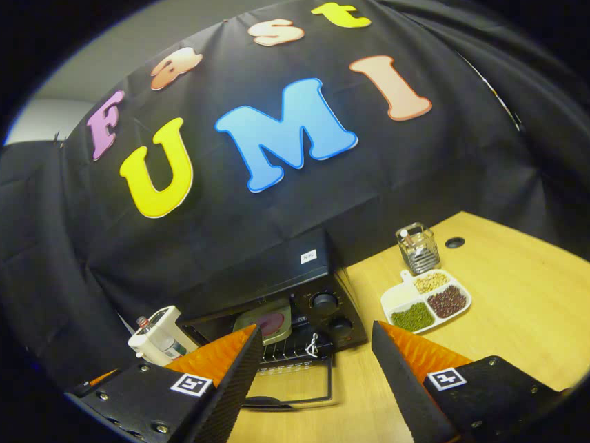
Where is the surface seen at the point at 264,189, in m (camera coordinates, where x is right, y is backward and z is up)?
(-0.080, -0.561, 0.094)

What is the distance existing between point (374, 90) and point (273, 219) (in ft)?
1.612

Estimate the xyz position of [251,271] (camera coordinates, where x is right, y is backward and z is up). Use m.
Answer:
(-0.089, -0.434, -0.114)

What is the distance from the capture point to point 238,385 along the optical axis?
7.6 cm

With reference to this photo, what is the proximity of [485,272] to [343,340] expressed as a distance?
318 millimetres

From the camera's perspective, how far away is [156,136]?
555 millimetres

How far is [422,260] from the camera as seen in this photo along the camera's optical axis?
15.71 inches

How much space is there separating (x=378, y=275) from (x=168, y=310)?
0.598m

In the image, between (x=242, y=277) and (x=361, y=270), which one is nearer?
(x=242, y=277)

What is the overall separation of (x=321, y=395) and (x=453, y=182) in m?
0.648

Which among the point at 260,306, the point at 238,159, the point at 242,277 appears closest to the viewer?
the point at 260,306

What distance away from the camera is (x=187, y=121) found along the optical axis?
0.538m

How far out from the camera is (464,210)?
518 mm

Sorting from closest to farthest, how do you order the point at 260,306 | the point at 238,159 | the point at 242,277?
the point at 260,306 < the point at 242,277 < the point at 238,159

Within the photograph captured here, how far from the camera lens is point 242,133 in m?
0.530

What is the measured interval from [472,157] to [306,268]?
1.994 feet

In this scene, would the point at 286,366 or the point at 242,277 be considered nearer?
the point at 286,366

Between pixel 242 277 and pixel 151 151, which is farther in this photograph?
pixel 151 151

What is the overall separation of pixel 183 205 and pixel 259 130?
321 millimetres

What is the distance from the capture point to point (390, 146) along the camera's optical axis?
50.2 cm

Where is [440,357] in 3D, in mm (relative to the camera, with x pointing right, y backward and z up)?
(71, -71, -75)

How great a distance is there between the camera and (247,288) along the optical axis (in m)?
0.363

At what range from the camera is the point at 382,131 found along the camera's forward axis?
0.495 metres
